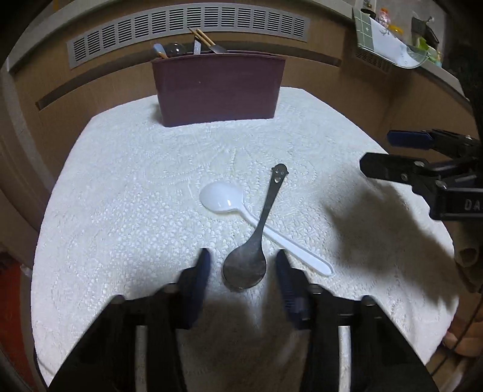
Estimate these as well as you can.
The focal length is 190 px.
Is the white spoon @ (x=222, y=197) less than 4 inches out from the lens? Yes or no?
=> no
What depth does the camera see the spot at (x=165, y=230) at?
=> 141 millimeters
